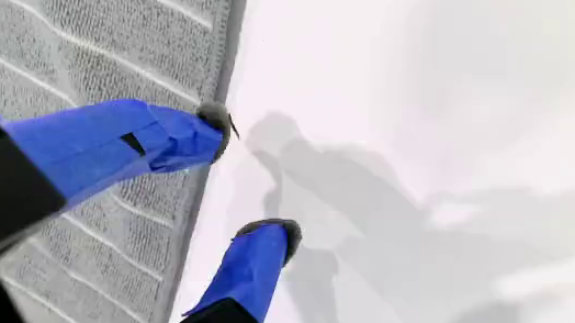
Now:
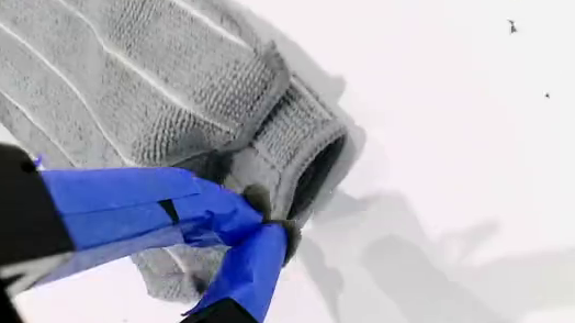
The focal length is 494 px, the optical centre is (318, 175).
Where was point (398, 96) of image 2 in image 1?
out of view
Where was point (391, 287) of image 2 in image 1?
out of view
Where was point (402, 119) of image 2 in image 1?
out of view
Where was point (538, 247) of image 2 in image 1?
out of view
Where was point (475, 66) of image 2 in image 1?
out of view
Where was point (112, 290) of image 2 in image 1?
out of view
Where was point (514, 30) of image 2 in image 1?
out of view
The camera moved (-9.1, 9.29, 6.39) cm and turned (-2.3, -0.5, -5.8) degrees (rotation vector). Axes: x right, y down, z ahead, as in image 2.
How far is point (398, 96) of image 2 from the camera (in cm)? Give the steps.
In image 1: out of view, so can't triangulate
Estimated depth ≈ 15.9 cm
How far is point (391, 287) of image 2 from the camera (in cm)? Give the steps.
In image 1: out of view, so can't triangulate
Estimated depth ≈ 17.8 cm
